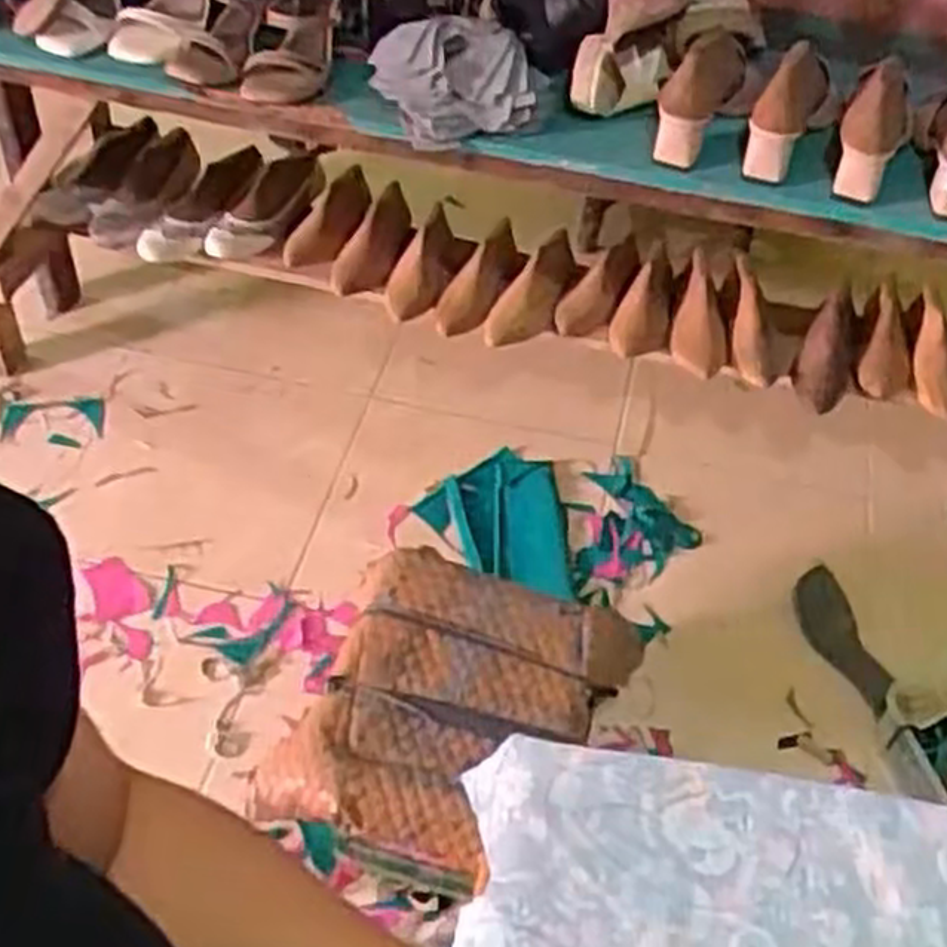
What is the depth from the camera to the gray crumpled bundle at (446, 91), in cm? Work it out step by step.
Edges: (369, 80), (548, 80)
Physical size across the line of sight ≈ 20.2 cm
Size in the image = 548 - 369 = 179 px
Focal length ≈ 1120 px
Distance from the camera = focal length × physical size / size in the image = 1120 × 20.2 / 179 = 126.4 cm
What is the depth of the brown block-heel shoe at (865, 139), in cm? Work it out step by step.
Edges: (899, 62), (834, 196)
Physical size across the line of sight ≈ 16.2 cm
Size in the image = √((899 - 834)² + (196 - 62)²) = 149 px
Distance from the camera = focal length × physical size / size in the image = 1120 × 16.2 / 149 = 121.8 cm
